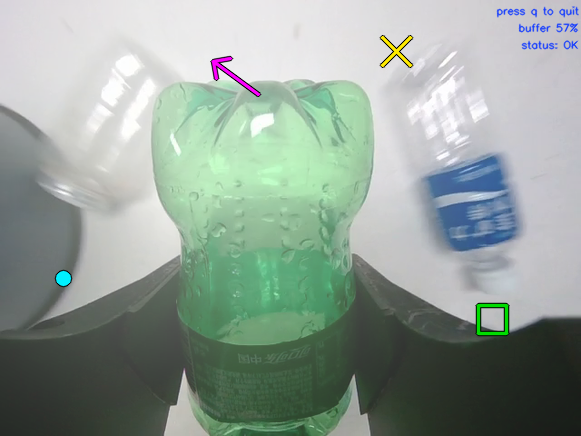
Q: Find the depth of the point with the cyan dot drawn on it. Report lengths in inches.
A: 12.6
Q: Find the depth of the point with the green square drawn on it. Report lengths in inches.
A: 13.5
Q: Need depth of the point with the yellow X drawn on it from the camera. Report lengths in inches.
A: 12.8
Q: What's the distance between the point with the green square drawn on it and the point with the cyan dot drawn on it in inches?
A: 15.9
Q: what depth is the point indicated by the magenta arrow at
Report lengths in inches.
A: 12.6
